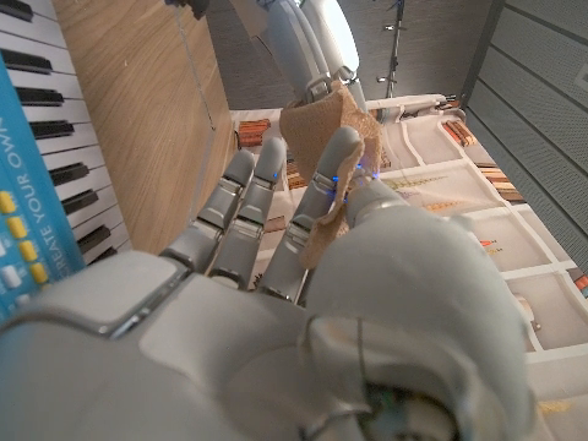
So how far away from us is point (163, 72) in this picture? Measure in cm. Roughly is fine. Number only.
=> 44
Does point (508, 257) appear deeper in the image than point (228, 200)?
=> yep
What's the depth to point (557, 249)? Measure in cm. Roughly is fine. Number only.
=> 69
